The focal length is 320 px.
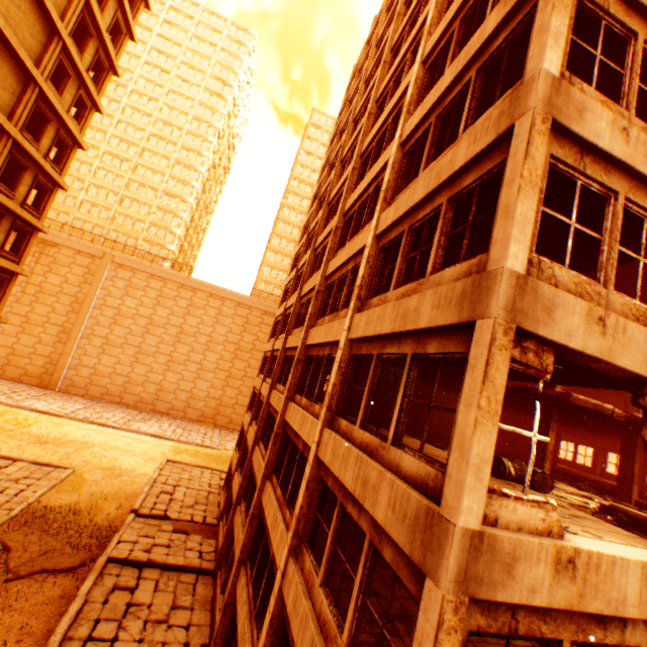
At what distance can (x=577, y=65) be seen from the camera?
260 inches

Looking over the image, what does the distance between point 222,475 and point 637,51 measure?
3357 centimetres

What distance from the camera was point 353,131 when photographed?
66.8ft

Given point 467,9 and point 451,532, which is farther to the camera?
point 467,9

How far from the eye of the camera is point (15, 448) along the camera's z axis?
964 inches

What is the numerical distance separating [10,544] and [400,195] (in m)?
21.9

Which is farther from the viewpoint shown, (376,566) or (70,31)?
(70,31)

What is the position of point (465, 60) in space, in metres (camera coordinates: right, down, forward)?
(3.06, -5.68, 6.97)

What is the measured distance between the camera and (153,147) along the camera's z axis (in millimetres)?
54594

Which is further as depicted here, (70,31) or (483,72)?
(70,31)

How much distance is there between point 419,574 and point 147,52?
7821 cm

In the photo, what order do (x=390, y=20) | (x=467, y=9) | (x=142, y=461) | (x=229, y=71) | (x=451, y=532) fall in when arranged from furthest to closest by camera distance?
(x=229, y=71)
(x=142, y=461)
(x=390, y=20)
(x=467, y=9)
(x=451, y=532)

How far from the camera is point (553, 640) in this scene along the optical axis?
3850 mm

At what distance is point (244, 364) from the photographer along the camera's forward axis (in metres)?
46.4

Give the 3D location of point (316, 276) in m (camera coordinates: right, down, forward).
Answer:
(-0.32, -2.27, 15.59)

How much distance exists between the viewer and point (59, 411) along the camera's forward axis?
32031 mm

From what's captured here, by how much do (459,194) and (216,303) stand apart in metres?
44.0

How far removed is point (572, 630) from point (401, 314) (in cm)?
467

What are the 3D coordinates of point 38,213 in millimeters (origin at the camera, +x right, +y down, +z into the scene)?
(-17126, -6601, 19469)

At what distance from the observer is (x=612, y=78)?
21.9ft

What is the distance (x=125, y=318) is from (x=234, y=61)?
2048 inches

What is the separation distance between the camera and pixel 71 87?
18859 mm

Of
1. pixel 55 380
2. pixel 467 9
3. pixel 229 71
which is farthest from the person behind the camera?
pixel 229 71
